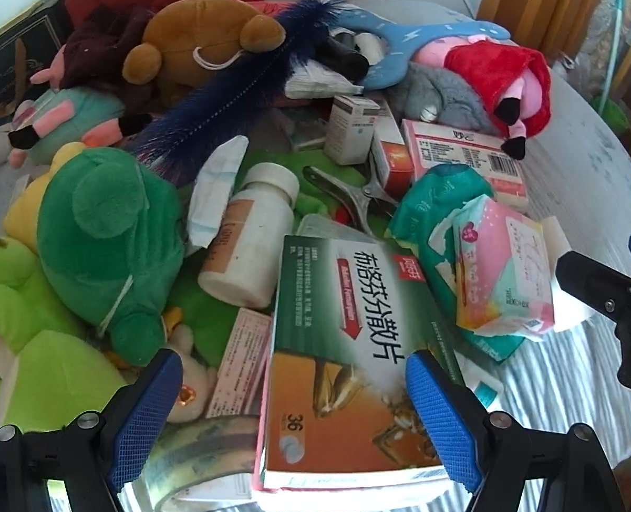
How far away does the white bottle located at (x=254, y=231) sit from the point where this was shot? Approximately 0.208 m.
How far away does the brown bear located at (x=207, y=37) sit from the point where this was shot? Approximately 0.217 m.
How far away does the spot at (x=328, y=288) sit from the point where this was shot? Approximately 0.164 m.
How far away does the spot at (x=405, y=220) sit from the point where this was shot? Approximately 0.222 m.
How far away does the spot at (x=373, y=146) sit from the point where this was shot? Approximately 0.286 m.
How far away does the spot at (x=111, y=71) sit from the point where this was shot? Approximately 0.212 m.
